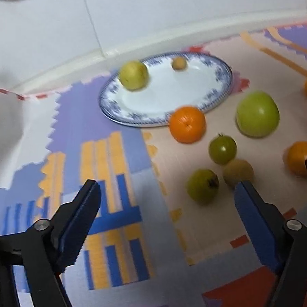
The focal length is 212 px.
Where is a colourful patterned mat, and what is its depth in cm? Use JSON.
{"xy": [114, 161], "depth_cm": 23.8}
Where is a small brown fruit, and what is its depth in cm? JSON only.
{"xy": [180, 62], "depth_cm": 36.2}
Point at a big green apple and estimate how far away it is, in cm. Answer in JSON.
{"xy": [257, 115], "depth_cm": 19.8}
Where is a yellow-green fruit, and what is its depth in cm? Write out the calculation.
Position in the image: (133, 75)
Endpoints: (121, 84), (147, 67)
Span in the image = sqrt((147 - 121)^2 + (84 - 67)^2) = 31 px
True span: about 5.0 cm
Depth = focal length * true span / span in the image = 212 * 5.0 / 31 = 34.2 cm
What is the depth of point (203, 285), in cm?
12.3
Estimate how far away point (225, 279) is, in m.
0.122
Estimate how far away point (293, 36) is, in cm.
42.7
